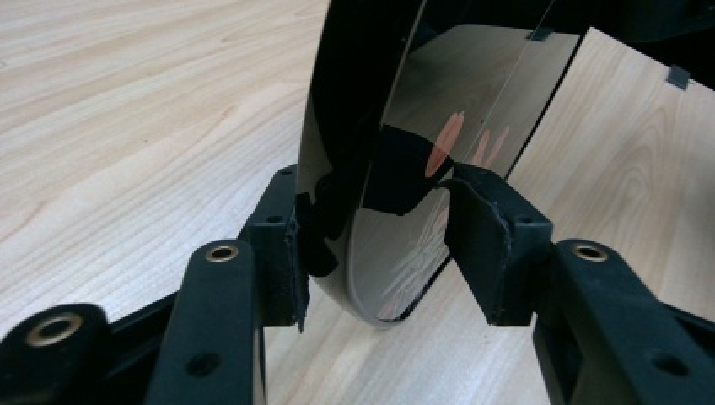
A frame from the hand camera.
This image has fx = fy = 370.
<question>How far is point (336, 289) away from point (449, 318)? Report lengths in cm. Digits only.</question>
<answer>11.0</answer>
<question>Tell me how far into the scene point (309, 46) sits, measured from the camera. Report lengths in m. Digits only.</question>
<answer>0.294</answer>
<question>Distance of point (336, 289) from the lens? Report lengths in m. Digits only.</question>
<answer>0.094</answer>
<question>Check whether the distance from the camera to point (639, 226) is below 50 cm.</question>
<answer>Yes.</answer>
